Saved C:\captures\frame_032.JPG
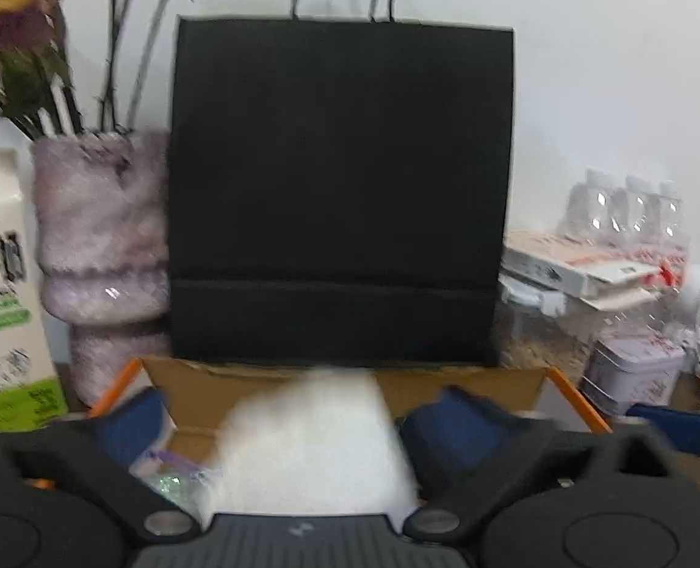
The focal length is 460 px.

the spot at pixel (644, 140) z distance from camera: 43.9 cm
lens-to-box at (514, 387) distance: 33.7 cm
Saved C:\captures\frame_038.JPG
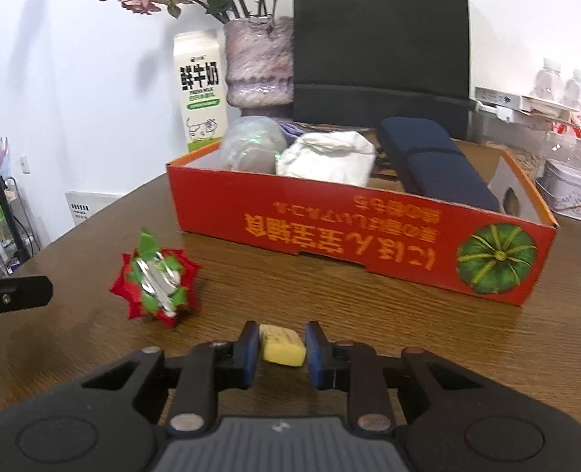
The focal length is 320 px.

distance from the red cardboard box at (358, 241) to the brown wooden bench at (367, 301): 4.4 cm
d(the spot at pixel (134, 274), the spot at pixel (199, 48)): 38.5 cm
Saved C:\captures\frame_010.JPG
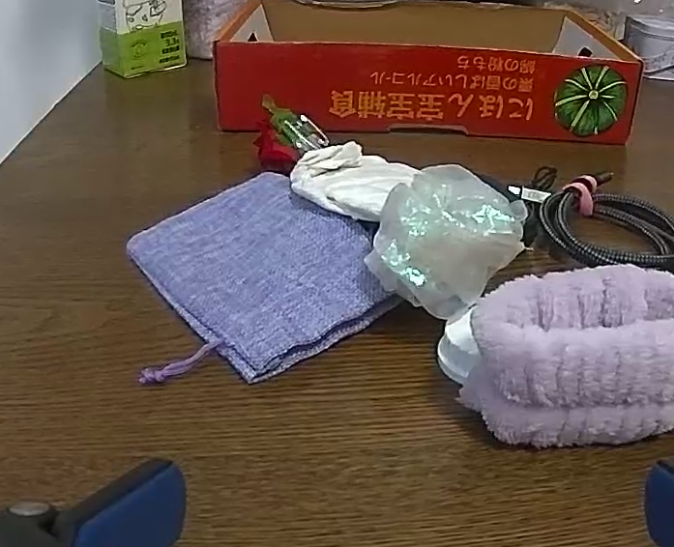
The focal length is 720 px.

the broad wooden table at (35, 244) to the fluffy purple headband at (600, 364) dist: 31.6 cm
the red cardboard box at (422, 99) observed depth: 52.2 cm
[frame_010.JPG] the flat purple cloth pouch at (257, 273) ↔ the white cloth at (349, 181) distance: 6.6 cm
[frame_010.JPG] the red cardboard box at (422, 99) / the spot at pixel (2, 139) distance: 64.4 cm
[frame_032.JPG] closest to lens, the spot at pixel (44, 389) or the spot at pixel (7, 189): the spot at pixel (7, 189)
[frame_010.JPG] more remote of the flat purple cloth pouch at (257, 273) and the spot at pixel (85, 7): the spot at pixel (85, 7)
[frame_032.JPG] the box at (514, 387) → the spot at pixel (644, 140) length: 34.9 cm
